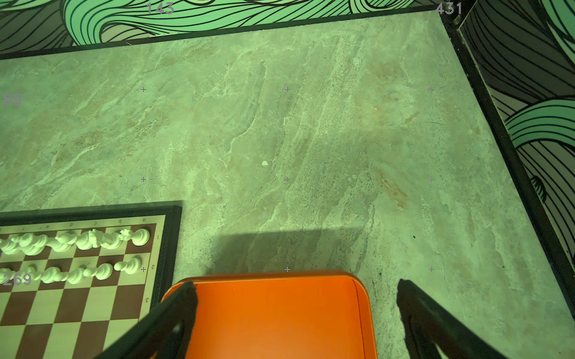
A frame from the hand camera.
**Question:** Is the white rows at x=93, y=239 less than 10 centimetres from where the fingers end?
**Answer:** No.

